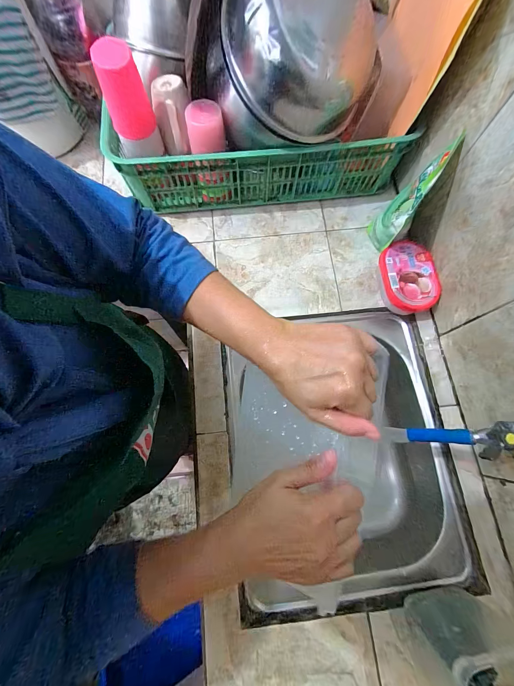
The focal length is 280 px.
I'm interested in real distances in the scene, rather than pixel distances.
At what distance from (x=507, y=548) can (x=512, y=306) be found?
1.250 ft

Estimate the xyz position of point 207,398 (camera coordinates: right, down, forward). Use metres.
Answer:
(-0.093, 0.106, 0.520)

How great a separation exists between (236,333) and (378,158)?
20.09 inches

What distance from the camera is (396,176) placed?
599mm

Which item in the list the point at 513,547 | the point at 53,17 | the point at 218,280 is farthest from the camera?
the point at 53,17

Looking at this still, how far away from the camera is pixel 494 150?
0.392 m

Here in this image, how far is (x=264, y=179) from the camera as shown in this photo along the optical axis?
1.855ft

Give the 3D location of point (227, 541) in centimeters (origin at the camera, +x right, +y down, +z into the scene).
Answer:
(-2.6, 17.6, 24.4)

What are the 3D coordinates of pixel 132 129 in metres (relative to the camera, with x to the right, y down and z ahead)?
(-0.220, -0.376, 0.486)

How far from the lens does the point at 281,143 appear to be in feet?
1.609

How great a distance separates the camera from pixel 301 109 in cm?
45.6

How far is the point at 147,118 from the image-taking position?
19.19 inches

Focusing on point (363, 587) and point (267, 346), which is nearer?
point (267, 346)

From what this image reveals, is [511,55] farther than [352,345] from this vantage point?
Yes

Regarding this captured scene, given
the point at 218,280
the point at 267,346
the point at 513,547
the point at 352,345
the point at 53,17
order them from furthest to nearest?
1. the point at 53,17
2. the point at 513,547
3. the point at 218,280
4. the point at 267,346
5. the point at 352,345

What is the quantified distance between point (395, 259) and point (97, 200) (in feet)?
1.687

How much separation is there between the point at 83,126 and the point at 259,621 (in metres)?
1.007

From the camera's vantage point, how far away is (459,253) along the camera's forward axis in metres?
0.473

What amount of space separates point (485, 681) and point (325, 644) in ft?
0.653

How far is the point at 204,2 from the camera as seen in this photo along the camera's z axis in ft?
1.351

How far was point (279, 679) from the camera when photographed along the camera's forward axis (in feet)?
1.310

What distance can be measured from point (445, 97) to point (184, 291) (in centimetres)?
56.0

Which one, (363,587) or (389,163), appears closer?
(363,587)
